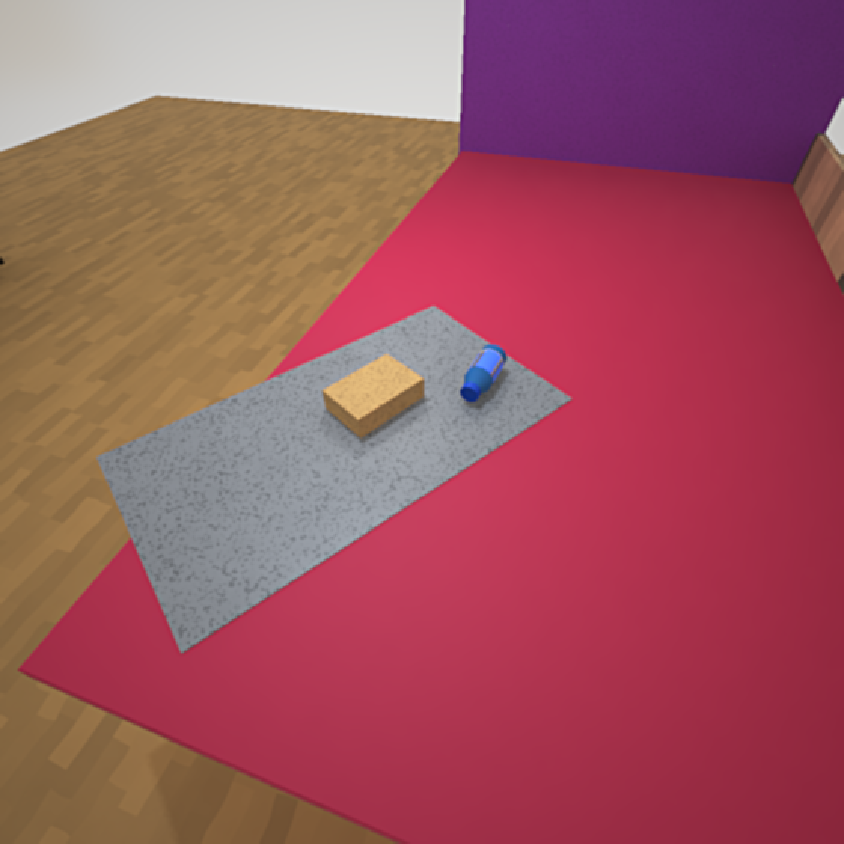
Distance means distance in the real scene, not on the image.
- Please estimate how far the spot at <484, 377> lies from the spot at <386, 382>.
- Approximately 0.150 m
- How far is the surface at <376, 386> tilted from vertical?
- Approximately 90°
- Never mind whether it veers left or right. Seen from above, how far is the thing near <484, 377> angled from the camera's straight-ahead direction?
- Approximately 27°
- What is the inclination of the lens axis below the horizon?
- Approximately 45°
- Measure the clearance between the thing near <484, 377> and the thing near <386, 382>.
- Approximately 0.056 m
